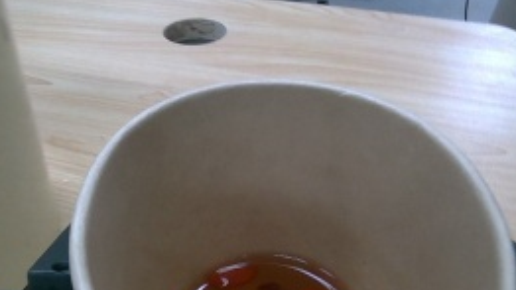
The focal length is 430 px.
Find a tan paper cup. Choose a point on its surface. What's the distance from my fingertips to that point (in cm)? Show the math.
Where the fingertips would meet: at (267, 218), depth ≈ 11.2 cm
Tan paper cup: at (260, 166), depth ≈ 11.4 cm
Forward = object depth - fingertip depth = 11.4 - 11.2 = 0.2 cm
Right of the fingertips ≈ -0.1 cm
Down from the fingertips ≈ -1.4 cm
Distance = √(forward² + right² + down²) = √(0.2² + (-0.1)² + (-1.4)²) = 1.4 cm
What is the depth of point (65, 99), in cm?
26.5
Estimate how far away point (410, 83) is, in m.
0.279
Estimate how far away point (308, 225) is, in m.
0.127
